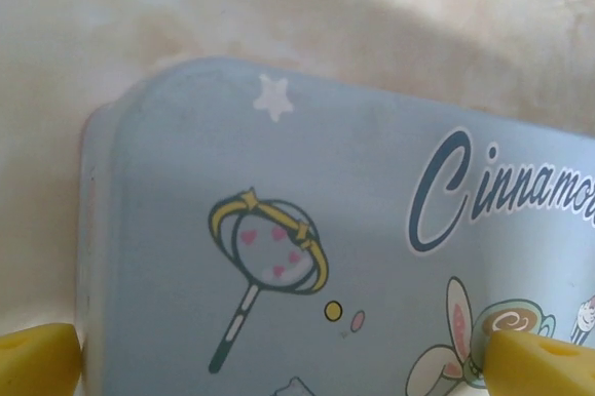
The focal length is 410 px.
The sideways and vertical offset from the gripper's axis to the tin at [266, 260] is 0 cm left and 3 cm up.
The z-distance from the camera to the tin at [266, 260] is 7 cm.
